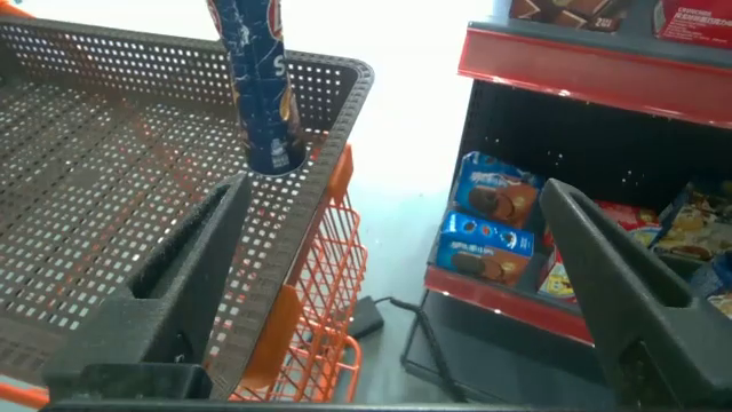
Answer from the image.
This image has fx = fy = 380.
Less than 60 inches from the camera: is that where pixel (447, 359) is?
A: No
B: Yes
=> B: Yes
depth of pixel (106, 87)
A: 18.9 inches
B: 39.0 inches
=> A: 18.9 inches
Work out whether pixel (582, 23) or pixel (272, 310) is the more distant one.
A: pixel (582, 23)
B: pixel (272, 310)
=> A: pixel (582, 23)
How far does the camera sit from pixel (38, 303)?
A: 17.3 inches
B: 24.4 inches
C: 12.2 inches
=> C: 12.2 inches
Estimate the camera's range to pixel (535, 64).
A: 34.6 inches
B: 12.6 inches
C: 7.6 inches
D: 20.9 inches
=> B: 12.6 inches
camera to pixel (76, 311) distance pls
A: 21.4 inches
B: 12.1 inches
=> B: 12.1 inches
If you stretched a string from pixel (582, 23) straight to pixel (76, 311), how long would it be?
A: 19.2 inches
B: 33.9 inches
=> A: 19.2 inches
